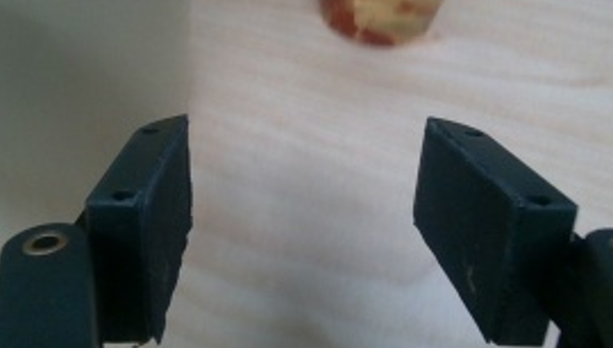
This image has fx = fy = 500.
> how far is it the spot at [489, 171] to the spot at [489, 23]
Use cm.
15.6 centimeters or so.
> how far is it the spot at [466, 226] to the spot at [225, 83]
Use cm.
11.9 centimeters or so.
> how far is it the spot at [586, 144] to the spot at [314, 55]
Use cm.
10.3 centimeters or so.
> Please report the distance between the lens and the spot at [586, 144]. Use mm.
The camera is 186 millimeters from the spot at [586, 144].
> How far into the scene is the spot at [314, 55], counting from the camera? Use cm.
19.3 centimeters from the camera.
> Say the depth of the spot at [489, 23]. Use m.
Looks like 0.213 meters.
